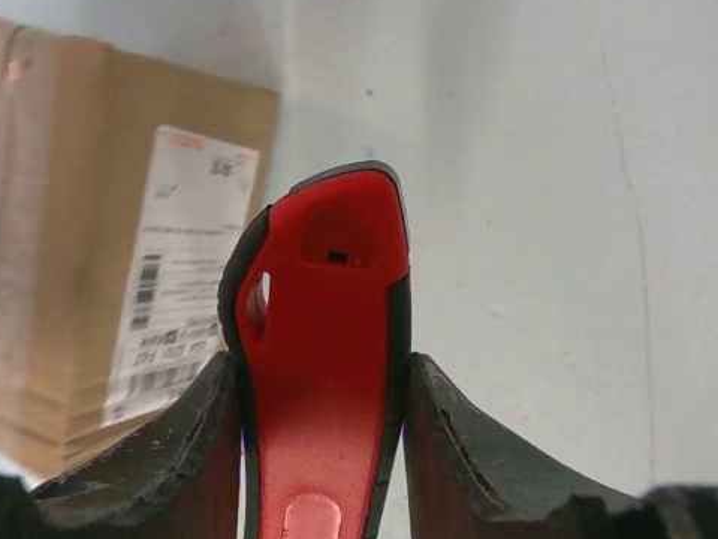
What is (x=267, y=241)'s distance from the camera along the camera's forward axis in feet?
0.409

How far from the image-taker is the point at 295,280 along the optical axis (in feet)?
0.412

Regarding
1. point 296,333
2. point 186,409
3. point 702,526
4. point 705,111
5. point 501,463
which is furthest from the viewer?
point 705,111

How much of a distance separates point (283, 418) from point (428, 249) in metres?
0.190

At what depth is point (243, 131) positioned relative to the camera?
0.302m

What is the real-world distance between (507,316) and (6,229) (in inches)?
8.56

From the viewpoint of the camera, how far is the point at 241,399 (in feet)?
0.428

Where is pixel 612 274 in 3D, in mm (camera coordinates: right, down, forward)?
(110, 2, 284)

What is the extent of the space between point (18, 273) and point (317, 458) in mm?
169

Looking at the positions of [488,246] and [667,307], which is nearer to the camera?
[667,307]

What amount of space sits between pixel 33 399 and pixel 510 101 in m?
0.238

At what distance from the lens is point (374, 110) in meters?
0.316

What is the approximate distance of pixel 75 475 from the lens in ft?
0.267

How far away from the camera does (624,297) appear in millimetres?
283

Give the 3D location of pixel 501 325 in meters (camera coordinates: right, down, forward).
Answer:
(0.066, 0.026, 0.303)

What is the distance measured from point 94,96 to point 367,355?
155 mm

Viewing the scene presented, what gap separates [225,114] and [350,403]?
190 mm

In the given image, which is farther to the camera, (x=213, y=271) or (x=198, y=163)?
(x=213, y=271)

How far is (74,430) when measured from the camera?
25.0 centimetres

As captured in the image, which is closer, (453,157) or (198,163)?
(198,163)

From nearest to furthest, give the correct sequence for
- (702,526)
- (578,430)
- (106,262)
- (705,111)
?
1. (702,526)
2. (106,262)
3. (705,111)
4. (578,430)

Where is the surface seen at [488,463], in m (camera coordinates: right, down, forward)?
(0.017, 0.026, 0.085)

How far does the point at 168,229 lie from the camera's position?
270mm
